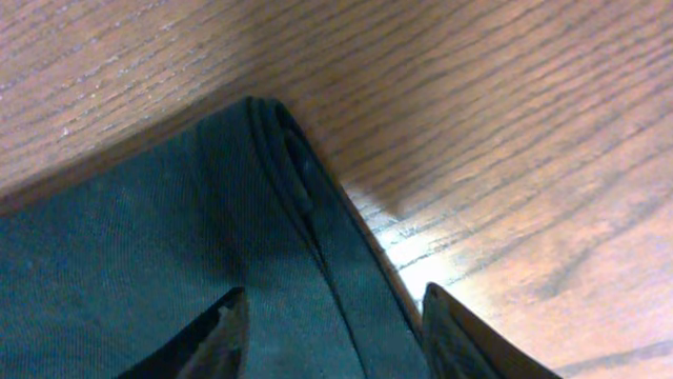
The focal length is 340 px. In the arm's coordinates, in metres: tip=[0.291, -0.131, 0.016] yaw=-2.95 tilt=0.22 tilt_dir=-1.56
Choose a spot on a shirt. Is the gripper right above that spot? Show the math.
Shirt: pixel (127, 242)
Going straight down, the gripper lands at: (330, 275)
Offset right in the image ≈ -0.067 m
Offset up in the image ≈ 0.013 m
Image right, in the arm's axes = (cos(yaw), sin(yaw)) = (cos(-2.95), sin(-2.95)) = (-0.982, -0.190)
Image up, in the arm's axes = (-sin(yaw), cos(yaw)) = (0.190, -0.982)
Move = offset right · image right + offset up · image up = -0.067 · (-0.982, -0.190) + 0.013 · (0.190, -0.982) = (0.068, 0.000) m
Goal = tip + move = (0.291, -0.131) + (0.068, 0.000) = (0.359, -0.131) m
Distance to move = √(0.068² + 0.000²) = 0.068 m
Lined up (within 0.02 m)? 0.068 ≥ 0.02, so no
